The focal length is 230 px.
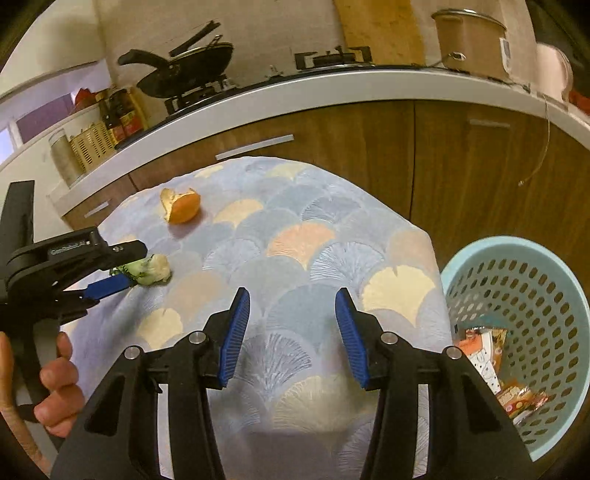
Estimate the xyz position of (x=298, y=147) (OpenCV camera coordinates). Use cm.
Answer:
(0.8, -16.4, 37.9)

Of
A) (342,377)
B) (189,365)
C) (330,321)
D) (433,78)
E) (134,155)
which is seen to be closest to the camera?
(189,365)

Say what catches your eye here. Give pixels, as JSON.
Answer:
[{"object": "light blue basket", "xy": [546, 281]}]

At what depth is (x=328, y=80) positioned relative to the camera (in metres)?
0.287

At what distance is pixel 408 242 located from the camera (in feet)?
0.563

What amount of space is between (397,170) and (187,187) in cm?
38.8

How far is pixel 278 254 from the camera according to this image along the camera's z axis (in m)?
0.191

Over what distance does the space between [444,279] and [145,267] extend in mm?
296

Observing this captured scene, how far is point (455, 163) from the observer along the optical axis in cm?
38.1

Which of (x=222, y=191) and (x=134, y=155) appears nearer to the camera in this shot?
(x=222, y=191)

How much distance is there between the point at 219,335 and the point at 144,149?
0.430 meters

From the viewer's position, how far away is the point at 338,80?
0.937ft

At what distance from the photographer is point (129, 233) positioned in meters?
0.287

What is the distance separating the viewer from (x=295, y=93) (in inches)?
11.92

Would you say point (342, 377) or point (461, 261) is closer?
point (342, 377)

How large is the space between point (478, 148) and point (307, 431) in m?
0.564

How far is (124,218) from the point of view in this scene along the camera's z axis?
0.327 m

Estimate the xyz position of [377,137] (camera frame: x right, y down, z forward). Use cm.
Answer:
(14.9, -18.6, 36.0)
